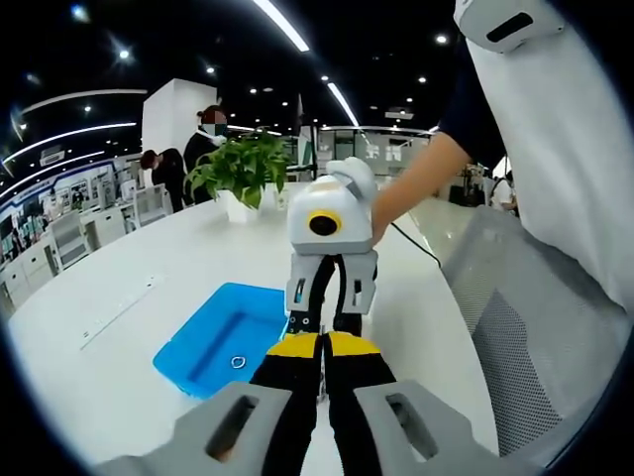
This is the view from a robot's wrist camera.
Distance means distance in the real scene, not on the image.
The spot at 199,377 lies at a distance from the spot at 394,147 of about 580.3 cm.
The z-distance from the camera to the spot at 390,308 is 29.6 cm.
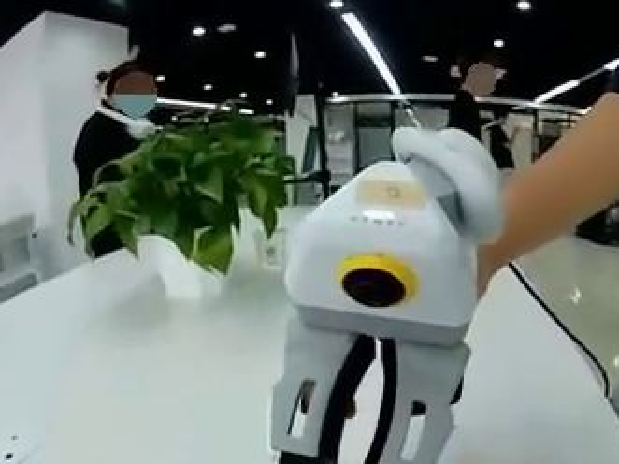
The spot at 442,261 lies at a distance from the spot at 535,107 of about 620.1 cm.
The z-distance from the camera to the spot at 386,171 is 15.0 cm.
